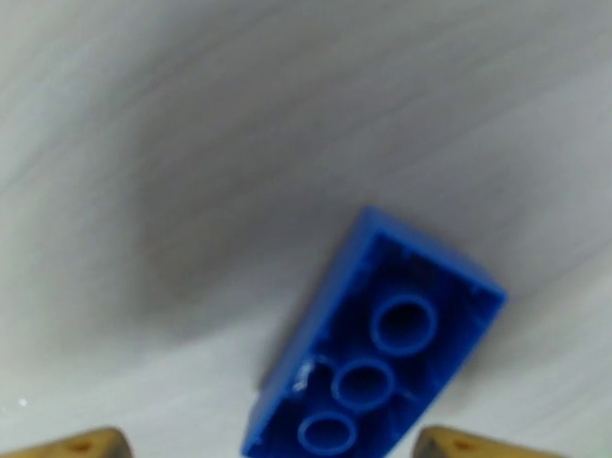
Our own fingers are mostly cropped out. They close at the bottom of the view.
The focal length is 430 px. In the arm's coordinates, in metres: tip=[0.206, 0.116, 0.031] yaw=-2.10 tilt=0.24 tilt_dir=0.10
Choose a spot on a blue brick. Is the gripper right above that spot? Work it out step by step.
Blue brick: pixel (373, 353)
Spot straight below the gripper: (286, 451)
Offset right in the picture ≈ 0.017 m
Offset up in the picture ≈ 0.028 m
Picture right, in the arm's axes = (cos(yaw), sin(yaw)) = (cos(-2.10), sin(-2.10)) = (-0.505, -0.863)
Picture up, in the arm's axes = (-sin(yaw), cos(yaw)) = (0.863, -0.505)
Move = offset right × picture right + offset up × picture up = 0.017 × (-0.505, -0.863) + 0.028 × (0.863, -0.505) = (0.016, -0.029) m
Goal = tip + move = (0.206, 0.116) + (0.016, -0.029) = (0.222, 0.087) m
Distance to move = √(0.016² + (-0.029)²) = 0.033 m
Lined up (within 0.02 m)? 0.033 ≥ 0.02, so no
